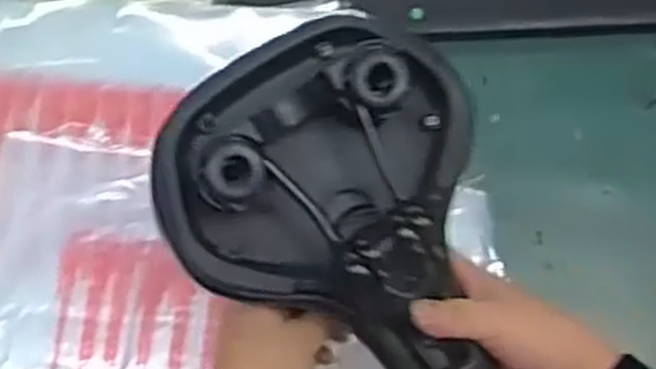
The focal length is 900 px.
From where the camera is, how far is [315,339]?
21.37 inches

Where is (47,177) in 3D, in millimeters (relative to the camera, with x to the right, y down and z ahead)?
(-224, -6, 727)

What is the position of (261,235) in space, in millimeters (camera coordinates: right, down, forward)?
(-37, 29, 503)

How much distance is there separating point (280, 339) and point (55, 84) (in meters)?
0.34

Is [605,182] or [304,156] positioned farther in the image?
[605,182]

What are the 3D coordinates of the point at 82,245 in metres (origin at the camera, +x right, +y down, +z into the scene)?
(-0.192, 0.048, 0.707)

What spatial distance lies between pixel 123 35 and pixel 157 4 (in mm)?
38

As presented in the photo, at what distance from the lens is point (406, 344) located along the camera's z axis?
20.39 inches

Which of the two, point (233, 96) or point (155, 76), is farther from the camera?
point (155, 76)

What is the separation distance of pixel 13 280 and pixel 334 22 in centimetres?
35.9

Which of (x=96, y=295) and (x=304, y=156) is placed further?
(x=96, y=295)

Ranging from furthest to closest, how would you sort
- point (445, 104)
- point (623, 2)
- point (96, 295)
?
1. point (623, 2)
2. point (96, 295)
3. point (445, 104)

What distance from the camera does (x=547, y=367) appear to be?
19.89 inches

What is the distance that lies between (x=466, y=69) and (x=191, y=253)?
34.2 cm

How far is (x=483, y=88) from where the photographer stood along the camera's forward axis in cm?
74.7

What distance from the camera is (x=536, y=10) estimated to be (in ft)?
2.70

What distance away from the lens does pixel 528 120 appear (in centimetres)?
73.5

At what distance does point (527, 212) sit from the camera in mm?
714

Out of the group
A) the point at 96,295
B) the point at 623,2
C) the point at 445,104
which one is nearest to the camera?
the point at 445,104

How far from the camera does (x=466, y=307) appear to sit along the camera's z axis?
19.79 inches

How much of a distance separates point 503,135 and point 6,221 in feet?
1.33

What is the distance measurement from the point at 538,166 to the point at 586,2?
0.17 meters

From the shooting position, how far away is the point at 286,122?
0.49 meters
